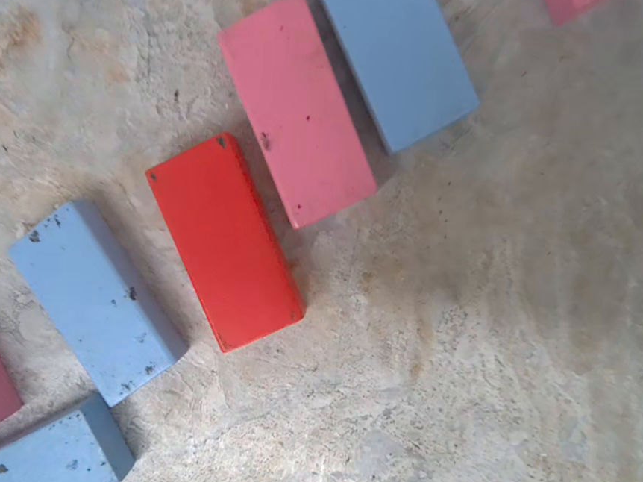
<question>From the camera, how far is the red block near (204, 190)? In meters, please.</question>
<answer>0.16 meters</answer>
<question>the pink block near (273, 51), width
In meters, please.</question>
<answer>0.03 meters</answer>
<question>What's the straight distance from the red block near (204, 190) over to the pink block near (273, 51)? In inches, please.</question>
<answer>2 inches</answer>
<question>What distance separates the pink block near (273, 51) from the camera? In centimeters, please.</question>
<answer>15 centimeters</answer>
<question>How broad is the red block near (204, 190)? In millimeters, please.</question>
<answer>30 millimeters</answer>
